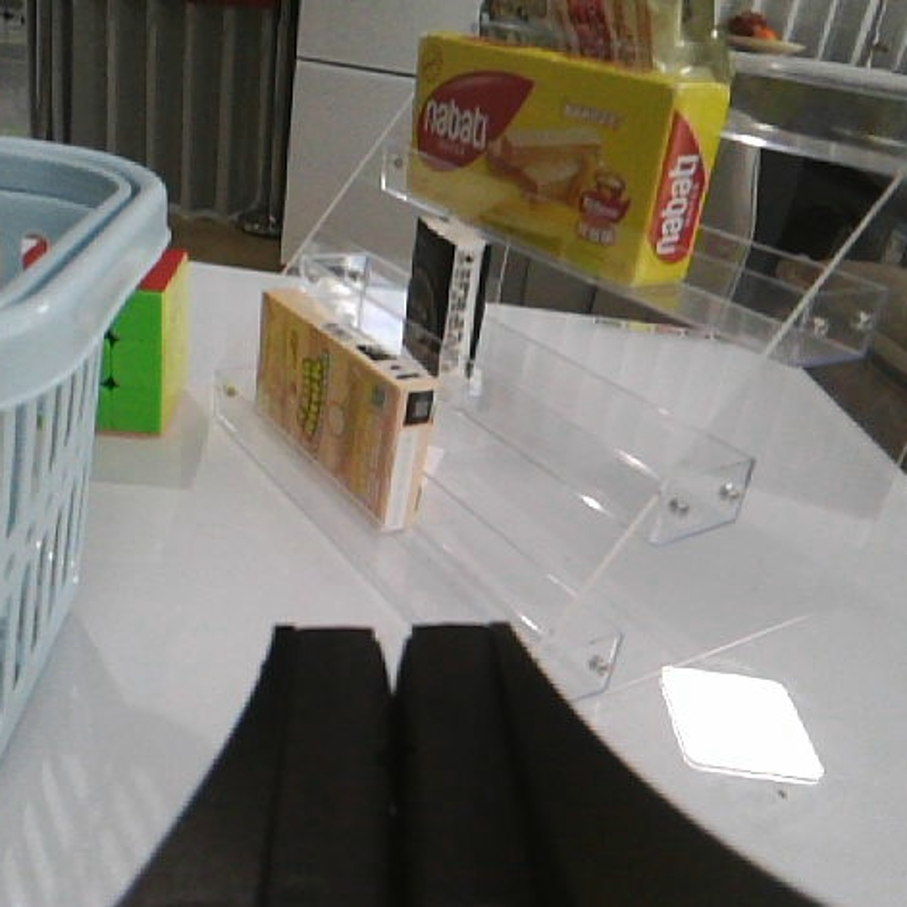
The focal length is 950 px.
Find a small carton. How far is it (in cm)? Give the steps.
Location: (570, 155)
Opposite edges: (543, 249), (577, 58)
Size in the image = √((577 - 543)² + (249 - 58)²) = 194 px
Physical size ≈ 9.2 cm
Depth = focal length · physical size / size in the image = 950 · 9.2 / 194 = 45.1 cm
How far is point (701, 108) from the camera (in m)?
0.42
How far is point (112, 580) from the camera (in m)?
0.44
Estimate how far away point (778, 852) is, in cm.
34.2
